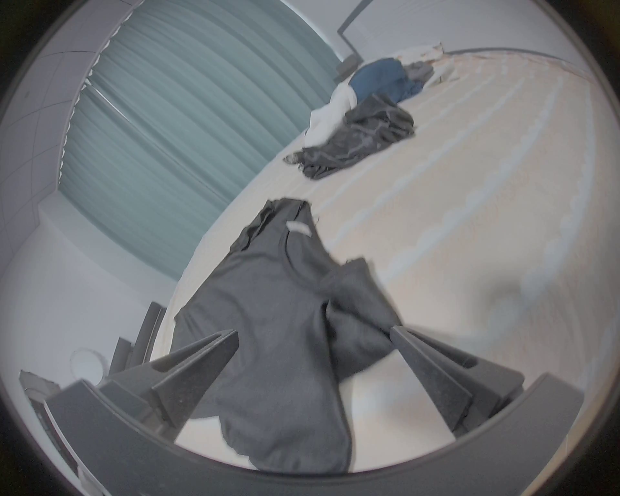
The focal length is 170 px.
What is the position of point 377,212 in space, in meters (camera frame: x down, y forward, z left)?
(-0.037, 0.166, -0.071)

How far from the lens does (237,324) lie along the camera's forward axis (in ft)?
0.69

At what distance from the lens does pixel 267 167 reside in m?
1.04

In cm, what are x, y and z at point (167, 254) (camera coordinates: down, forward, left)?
(8.7, 182.7, 191.5)

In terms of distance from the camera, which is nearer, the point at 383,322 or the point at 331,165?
the point at 383,322

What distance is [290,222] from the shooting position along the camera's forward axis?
0.27 metres

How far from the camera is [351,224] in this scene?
182 mm

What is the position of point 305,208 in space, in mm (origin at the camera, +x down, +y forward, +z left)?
(-63, 263, 6)

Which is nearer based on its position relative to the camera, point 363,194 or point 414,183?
point 414,183

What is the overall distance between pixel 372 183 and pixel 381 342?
17.9 cm

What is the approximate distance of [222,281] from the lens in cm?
34.5

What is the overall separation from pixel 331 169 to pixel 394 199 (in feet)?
0.53

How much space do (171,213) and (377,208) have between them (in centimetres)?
213.4

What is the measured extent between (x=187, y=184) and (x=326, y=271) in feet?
6.10

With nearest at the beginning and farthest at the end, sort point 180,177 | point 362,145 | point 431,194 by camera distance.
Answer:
point 431,194, point 362,145, point 180,177

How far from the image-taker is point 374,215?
166 mm

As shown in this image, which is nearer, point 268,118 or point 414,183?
point 414,183

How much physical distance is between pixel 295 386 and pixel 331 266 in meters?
0.11

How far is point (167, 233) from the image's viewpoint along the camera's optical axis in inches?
64.95

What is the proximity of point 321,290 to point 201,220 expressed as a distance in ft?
6.46

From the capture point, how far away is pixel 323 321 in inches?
5.08

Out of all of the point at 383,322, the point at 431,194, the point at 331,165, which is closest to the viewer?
the point at 383,322

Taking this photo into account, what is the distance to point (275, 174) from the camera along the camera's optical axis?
2.121ft
